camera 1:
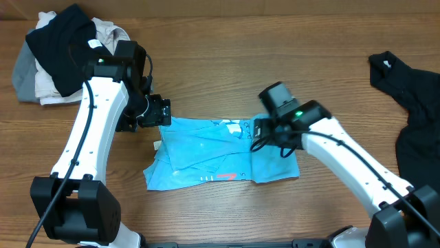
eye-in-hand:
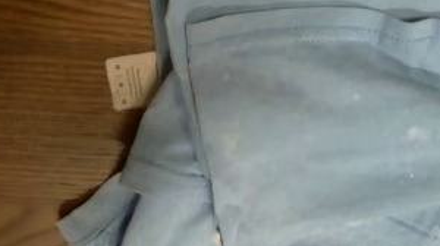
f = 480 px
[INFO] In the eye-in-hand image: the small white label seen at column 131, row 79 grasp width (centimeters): 2.2
